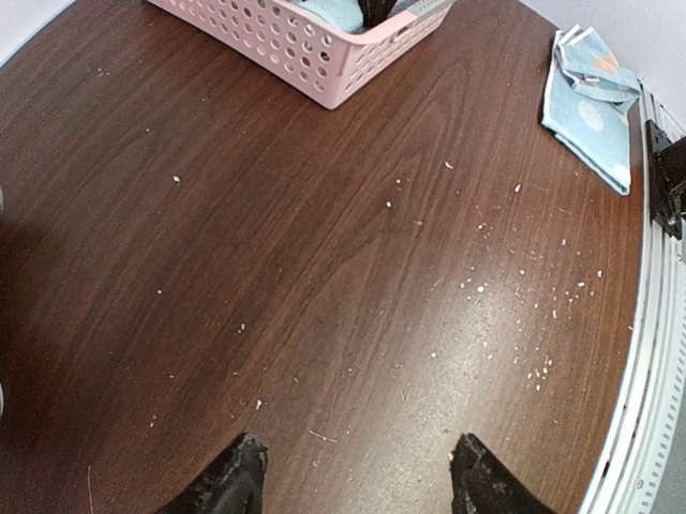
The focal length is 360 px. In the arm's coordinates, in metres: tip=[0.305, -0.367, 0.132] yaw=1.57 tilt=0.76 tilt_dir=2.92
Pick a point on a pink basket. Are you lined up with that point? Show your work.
Pink basket: at (325, 61)
Where the gripper would land if lowered vertically: (316, 414)
Error right in the image ≈ -0.008 m (measured parallel to the ground, though from here the point appears right of the landing spot)
Error up in the image ≈ 0.226 m
Image right, in the arm's axes = (cos(yaw), sin(yaw)) = (cos(1.57), sin(1.57)) = (0.001, 1.000)
Image up, in the arm's axes = (-sin(yaw), cos(yaw)) = (-1.000, 0.001)
Move = error right × image right + error up × image up = -0.008 × (0.001, 1.000) + 0.226 × (-1.000, 0.001) = (-0.226, -0.008) m
Target = tip + move = (0.305, -0.367) + (-0.226, -0.008) = (0.079, -0.375) m
Length of the move = √((-0.226)² + (-0.008)²) = 0.226 m
Lined up (within 0.02 m)? 0.226 ≥ 0.02, so no
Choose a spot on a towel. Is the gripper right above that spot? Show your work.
Towel: at (586, 123)
Where the gripper would land if lowered vertically: (316, 414)
Error right in the image ≈ 0.298 m
Error up in the image ≈ 0.286 m
Image right, in the arm's axes = (cos(yaw), sin(yaw)) = (cos(1.57), sin(1.57)) = (0.001, 1.000)
Image up, in the arm's axes = (-sin(yaw), cos(yaw)) = (-1.000, 0.001)
Move = error right × image right + error up × image up = 0.298 × (0.001, 1.000) + 0.286 × (-1.000, 0.001) = (-0.286, 0.298) m
Target = tip + move = (0.305, -0.367) + (-0.286, 0.298) = (0.019, -0.069) m
Length of the move = √((-0.286)² + 0.298²) = 0.413 m
Lined up (within 0.02 m)? 0.413 ≥ 0.02, so no
